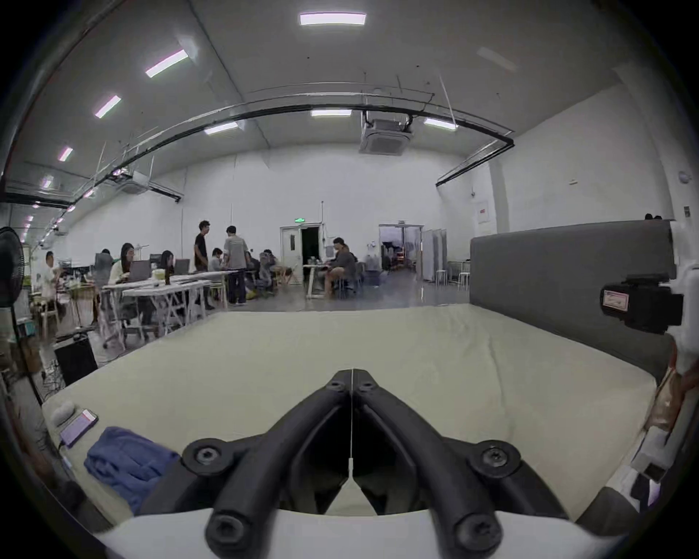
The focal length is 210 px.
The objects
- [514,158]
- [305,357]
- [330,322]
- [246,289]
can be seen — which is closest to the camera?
[305,357]

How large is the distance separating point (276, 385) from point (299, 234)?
22.699 ft

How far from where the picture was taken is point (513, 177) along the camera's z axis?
5490 mm

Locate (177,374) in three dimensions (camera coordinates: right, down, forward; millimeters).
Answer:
(-583, 320, 494)

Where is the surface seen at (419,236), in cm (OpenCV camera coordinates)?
(261.7, -163.1, 737.3)

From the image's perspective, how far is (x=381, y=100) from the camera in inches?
163.17

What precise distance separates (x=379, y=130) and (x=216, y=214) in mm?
6504

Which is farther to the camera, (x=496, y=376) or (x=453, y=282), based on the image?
(x=453, y=282)

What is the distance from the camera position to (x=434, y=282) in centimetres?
668.6

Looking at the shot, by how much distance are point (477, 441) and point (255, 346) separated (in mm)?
839

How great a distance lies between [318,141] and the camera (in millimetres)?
6520

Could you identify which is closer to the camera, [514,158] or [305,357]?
[305,357]

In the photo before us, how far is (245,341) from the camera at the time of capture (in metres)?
0.852

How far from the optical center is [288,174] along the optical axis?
6696 millimetres

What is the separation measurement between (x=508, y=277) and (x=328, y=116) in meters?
6.582

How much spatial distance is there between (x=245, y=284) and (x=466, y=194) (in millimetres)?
8659

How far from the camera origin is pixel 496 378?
0.471 metres

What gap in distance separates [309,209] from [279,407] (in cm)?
717.1

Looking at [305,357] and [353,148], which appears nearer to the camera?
[305,357]

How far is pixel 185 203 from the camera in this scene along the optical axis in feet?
20.688

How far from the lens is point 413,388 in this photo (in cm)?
50.4

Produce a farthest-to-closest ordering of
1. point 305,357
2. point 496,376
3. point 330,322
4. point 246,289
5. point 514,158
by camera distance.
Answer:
point 514,158 → point 246,289 → point 330,322 → point 305,357 → point 496,376

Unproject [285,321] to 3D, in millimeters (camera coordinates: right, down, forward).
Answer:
(-383, 247, 1190)
